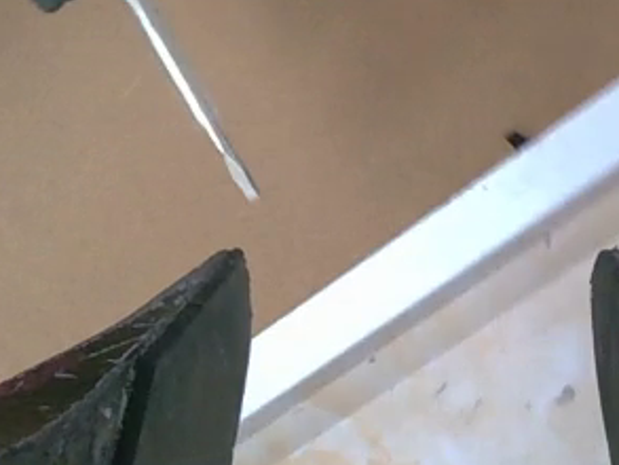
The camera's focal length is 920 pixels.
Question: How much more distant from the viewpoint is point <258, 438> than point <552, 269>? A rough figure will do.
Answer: About 4 cm further away.

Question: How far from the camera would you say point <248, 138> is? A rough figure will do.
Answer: Looks like 27 cm.

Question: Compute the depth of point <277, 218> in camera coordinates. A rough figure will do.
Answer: 27 cm.

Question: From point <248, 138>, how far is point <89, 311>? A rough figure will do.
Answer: 7 cm

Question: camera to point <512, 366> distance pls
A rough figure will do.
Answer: Roughly 27 cm.

